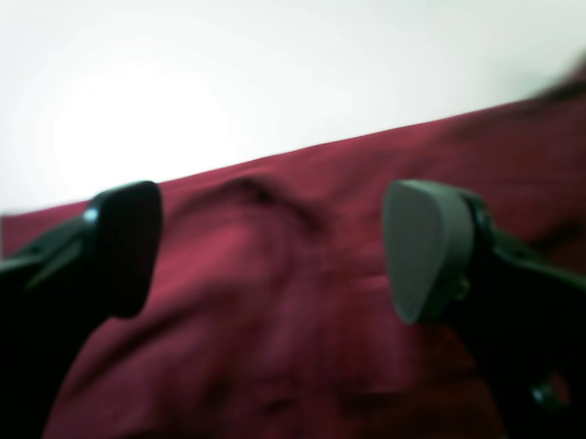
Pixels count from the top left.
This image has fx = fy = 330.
Give me the range from the camera to point 350,155. [cm] No need to be exact. Spell it out. Twenty-one centimetres
I'd like the distance from the camera to point 19,225. [cm] No need to be exact. Spell it out. Eighteen centimetres
Which is closer to the camera if you compare point 213,60 and point 561,20? Point 213,60
Please report the distance between the lens and point 69,88. [cm] No need to be exact. Spell it out. Twenty centimetres
Is it more than 34 centimetres from the camera to point 189,327? Answer yes or no. No
